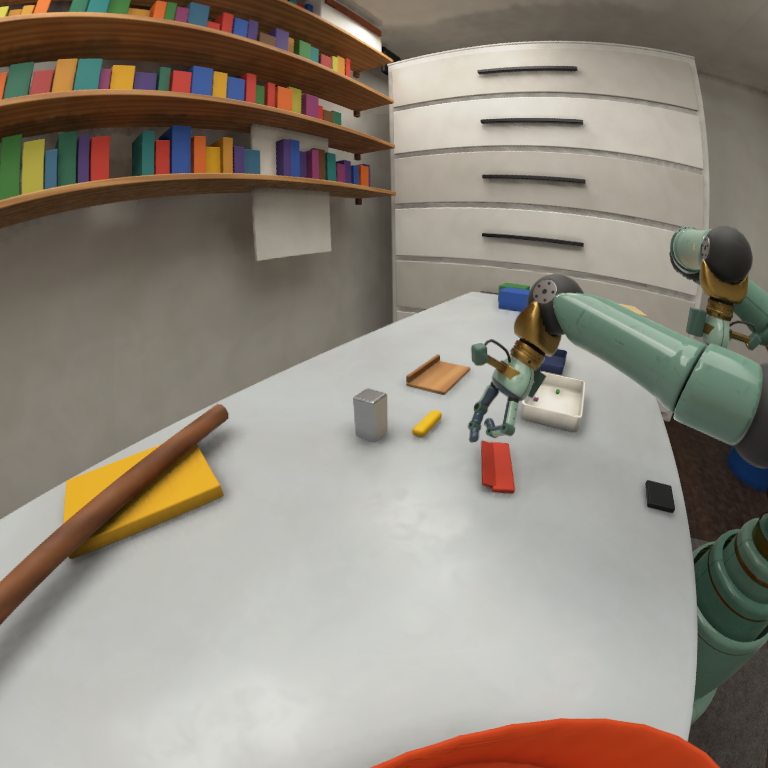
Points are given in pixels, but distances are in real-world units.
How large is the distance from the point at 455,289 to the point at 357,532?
2.275 metres

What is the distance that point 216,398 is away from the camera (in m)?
1.941

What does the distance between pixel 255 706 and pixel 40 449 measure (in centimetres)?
176.8

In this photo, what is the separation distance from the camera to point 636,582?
227 millimetres

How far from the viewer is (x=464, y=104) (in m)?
1.765

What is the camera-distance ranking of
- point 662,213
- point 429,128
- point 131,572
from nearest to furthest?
point 131,572 → point 662,213 → point 429,128

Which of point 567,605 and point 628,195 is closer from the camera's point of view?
point 567,605

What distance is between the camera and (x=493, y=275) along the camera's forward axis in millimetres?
2182

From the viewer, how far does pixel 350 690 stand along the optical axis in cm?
17.6

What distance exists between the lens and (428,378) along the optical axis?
657mm

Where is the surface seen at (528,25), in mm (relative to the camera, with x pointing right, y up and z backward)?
(1069, 2652, -1365)

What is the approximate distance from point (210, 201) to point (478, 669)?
6.985 feet

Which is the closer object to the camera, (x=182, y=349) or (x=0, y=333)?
(x=0, y=333)

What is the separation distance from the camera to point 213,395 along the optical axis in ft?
6.293

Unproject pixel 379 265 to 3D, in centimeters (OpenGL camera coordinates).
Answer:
(-4.2, 111.5, -310.2)

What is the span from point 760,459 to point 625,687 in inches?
8.02

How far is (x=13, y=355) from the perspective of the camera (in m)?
0.863

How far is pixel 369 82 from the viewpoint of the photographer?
2.271m

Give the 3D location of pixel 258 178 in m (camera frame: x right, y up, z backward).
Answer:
(-0.572, 0.937, -1.301)

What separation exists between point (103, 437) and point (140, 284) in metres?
0.803

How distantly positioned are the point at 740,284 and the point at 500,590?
41.9 cm

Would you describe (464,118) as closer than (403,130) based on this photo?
Yes

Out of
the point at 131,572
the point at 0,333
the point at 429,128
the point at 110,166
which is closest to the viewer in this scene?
the point at 131,572
